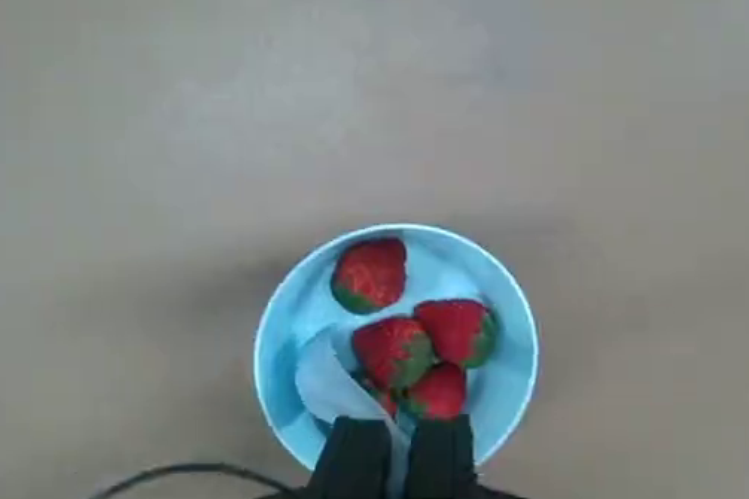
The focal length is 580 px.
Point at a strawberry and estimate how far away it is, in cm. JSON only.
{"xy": [459, 325], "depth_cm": 25.9}
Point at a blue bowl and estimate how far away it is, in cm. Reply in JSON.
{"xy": [450, 267], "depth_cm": 27.3}
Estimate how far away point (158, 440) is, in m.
0.27
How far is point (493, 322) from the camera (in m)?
0.27
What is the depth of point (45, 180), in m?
0.25
